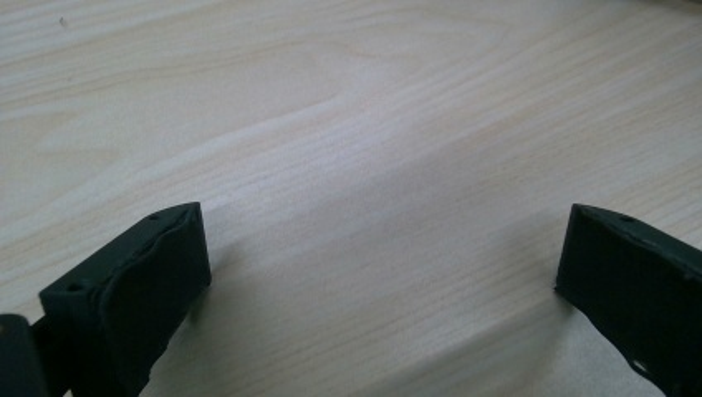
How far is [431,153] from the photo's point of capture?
0.360ft

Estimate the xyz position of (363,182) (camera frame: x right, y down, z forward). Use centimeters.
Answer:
(0.4, -0.4, 10.6)

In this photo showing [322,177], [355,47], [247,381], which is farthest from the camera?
[355,47]

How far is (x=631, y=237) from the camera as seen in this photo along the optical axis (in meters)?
0.066

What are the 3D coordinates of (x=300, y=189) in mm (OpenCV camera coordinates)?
(-14, -2, 105)

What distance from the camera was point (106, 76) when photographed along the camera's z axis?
4.84 inches

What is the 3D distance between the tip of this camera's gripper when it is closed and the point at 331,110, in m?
0.039

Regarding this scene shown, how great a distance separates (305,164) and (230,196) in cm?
2.4

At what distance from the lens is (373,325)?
0.295 feet

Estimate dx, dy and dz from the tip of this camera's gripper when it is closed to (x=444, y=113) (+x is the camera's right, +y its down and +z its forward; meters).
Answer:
(0.020, -0.034, 0.003)

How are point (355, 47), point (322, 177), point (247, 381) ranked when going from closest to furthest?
point (247, 381) → point (322, 177) → point (355, 47)

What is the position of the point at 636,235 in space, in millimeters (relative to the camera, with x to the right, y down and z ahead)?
(53, 7, 66)

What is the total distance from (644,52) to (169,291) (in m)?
0.166

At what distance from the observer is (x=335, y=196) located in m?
0.104

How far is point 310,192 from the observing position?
4.12 inches

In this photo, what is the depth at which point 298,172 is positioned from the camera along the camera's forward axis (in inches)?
4.22

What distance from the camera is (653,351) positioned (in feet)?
0.208

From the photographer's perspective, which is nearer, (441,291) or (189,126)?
(441,291)

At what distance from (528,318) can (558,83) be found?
80 millimetres

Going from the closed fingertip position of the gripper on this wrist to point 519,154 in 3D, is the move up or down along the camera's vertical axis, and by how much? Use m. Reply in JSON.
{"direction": "up", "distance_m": 0.020}

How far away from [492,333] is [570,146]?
63mm

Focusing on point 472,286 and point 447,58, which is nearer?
point 472,286

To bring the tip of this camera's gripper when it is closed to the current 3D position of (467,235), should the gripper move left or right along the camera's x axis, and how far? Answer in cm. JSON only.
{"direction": "right", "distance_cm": 2.2}

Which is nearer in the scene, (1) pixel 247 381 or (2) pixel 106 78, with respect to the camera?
(1) pixel 247 381

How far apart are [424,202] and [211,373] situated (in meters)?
0.071

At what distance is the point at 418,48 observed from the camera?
127 mm

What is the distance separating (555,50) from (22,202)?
17.9 centimetres
